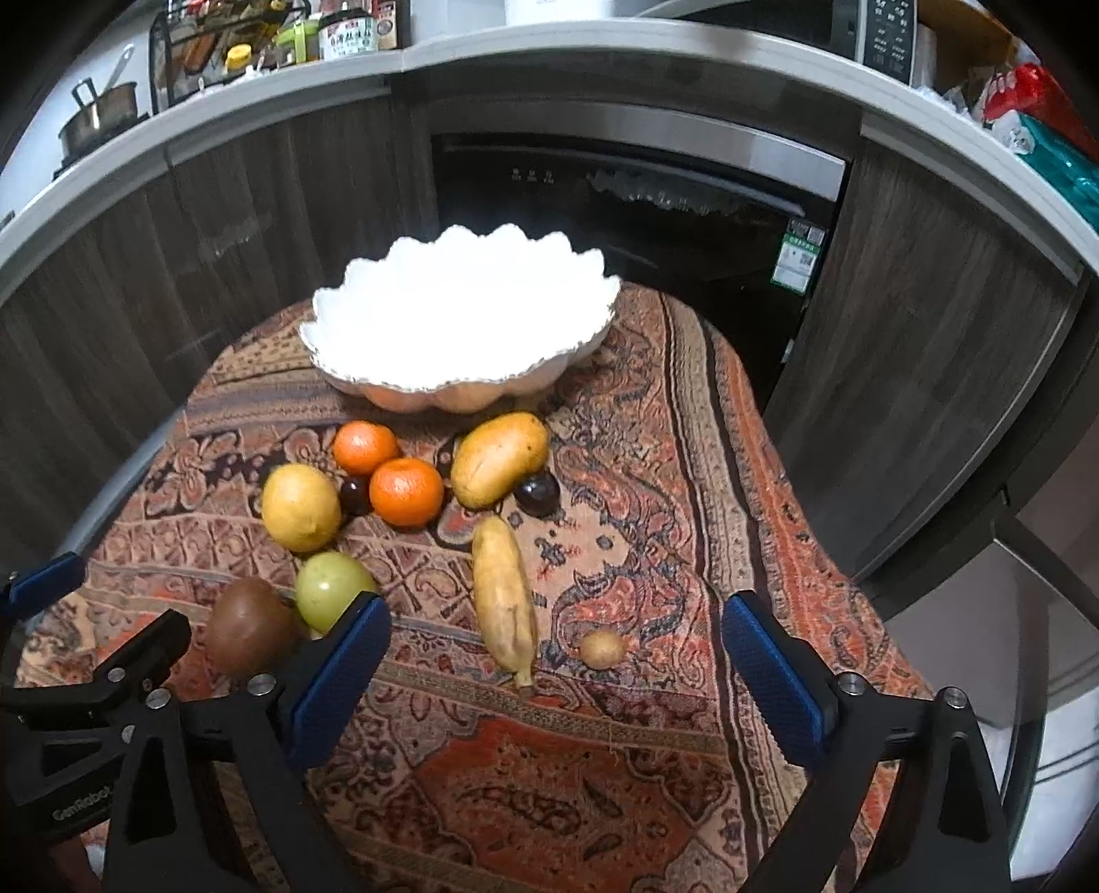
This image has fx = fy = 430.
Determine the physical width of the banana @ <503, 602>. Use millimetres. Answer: 31 mm
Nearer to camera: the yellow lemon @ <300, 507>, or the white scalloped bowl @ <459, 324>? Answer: the yellow lemon
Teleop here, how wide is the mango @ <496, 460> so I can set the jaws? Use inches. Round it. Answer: 2 in
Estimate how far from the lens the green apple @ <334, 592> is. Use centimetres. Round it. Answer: 19 cm
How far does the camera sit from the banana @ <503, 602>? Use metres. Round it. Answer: 0.21 m
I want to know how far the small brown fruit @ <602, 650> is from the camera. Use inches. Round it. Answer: 8 in
